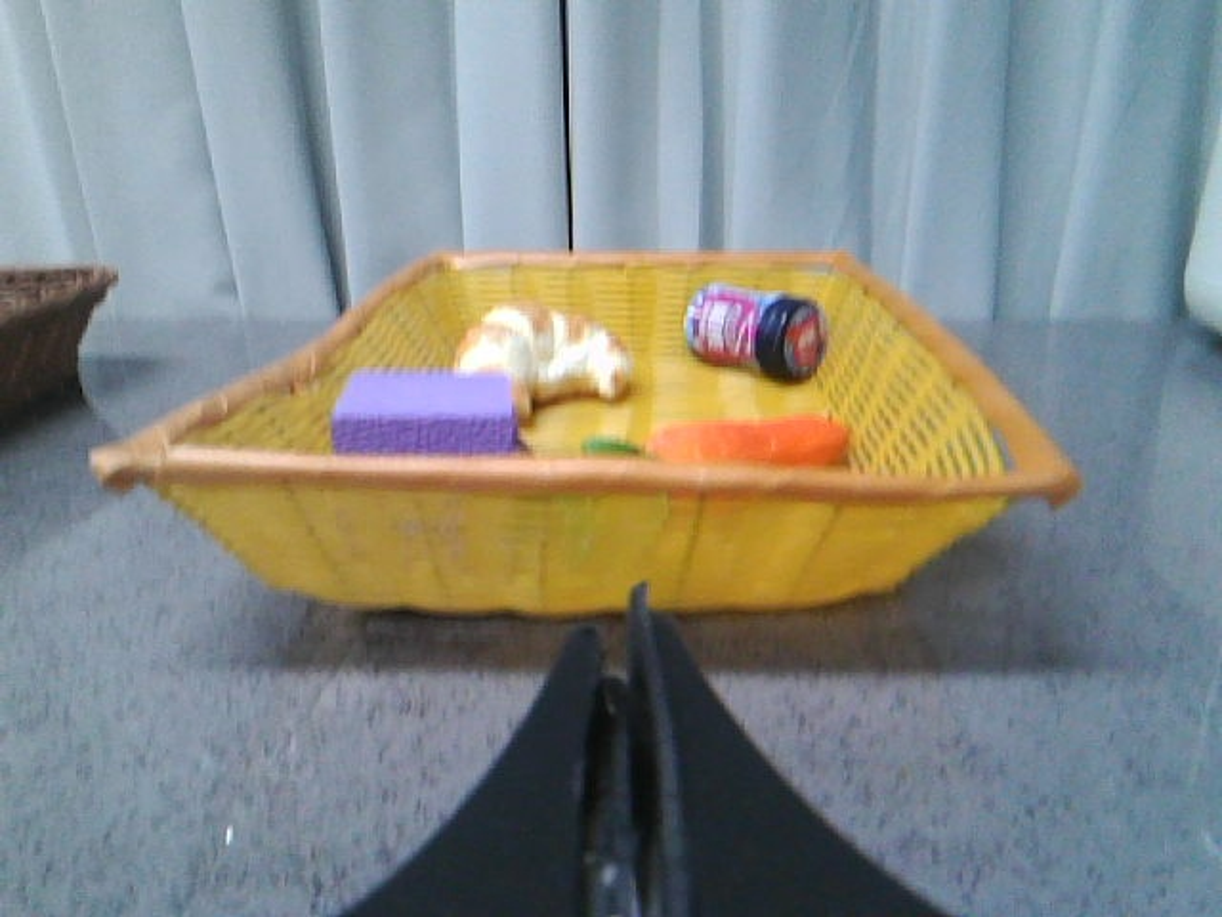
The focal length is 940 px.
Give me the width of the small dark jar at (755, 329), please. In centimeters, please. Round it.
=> 4
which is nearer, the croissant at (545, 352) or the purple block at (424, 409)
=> purple block
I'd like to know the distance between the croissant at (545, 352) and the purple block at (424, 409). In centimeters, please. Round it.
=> 21
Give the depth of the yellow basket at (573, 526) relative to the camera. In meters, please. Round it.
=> 0.28
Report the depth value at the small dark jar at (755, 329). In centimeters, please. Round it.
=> 55
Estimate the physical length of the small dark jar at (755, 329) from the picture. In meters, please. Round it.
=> 0.09
